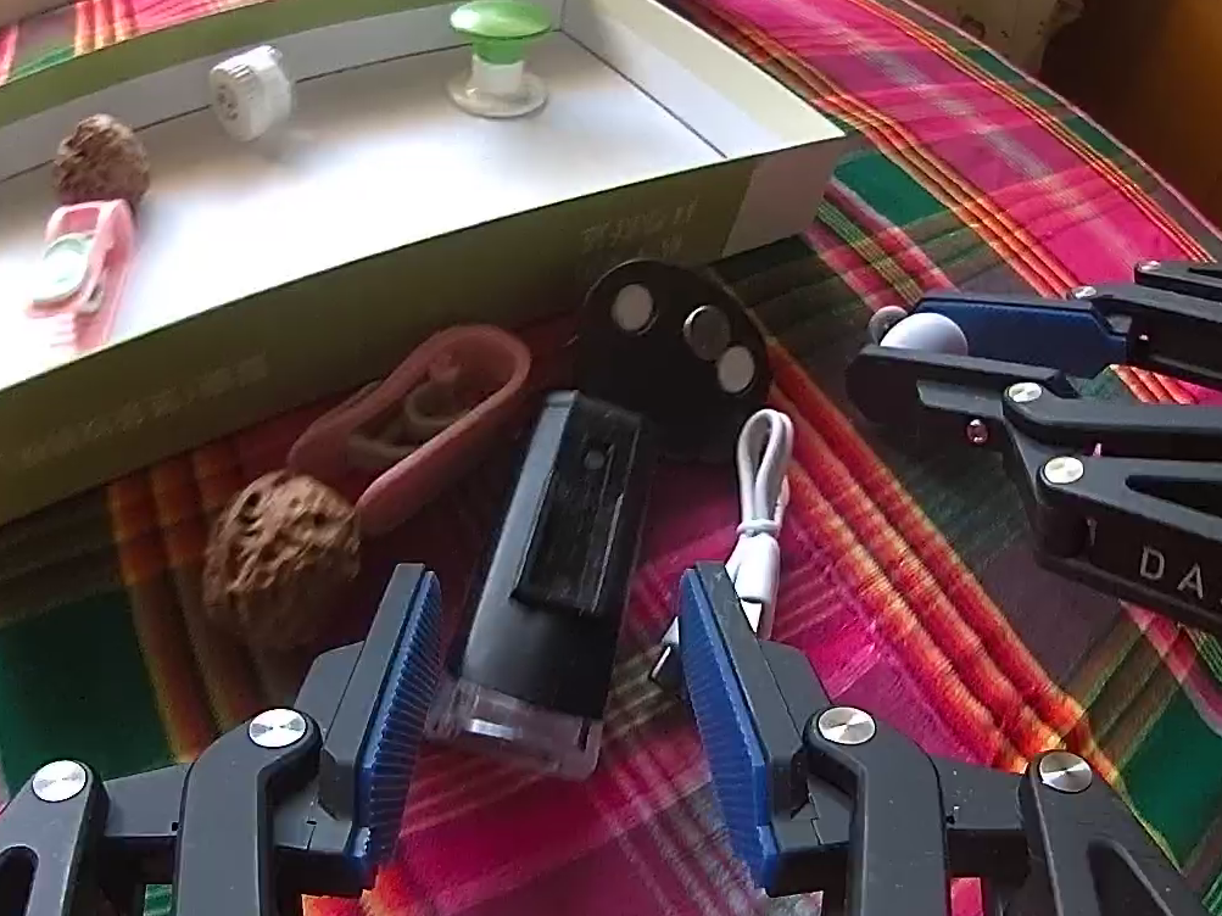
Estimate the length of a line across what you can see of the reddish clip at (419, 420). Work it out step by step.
Real size ≈ 2.4 cm
Edges: (386, 378), (462, 474)
Size in pixels = sqrt((462 - 386)^2 + (474 - 378)^2) = 122 px
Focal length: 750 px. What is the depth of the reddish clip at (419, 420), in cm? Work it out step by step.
Depth = focal length * real size / size in pixels = 750 * 2.4 / 122 = 14.8 cm
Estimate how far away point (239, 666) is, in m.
0.119
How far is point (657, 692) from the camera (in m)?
0.125
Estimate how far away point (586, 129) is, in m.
0.235
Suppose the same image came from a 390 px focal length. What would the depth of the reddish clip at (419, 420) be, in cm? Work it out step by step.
Depth = focal length * real size / size in pixels = 390 * 2.4 / 122 = 7.7 cm
